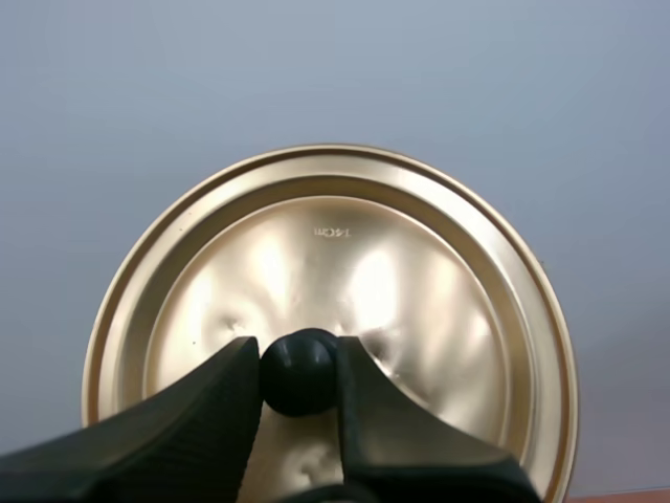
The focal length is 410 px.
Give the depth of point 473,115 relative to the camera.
32.1 centimetres
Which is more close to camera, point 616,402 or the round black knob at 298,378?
The round black knob at 298,378
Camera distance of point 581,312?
39.9 centimetres
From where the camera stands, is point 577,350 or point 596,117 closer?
Point 596,117
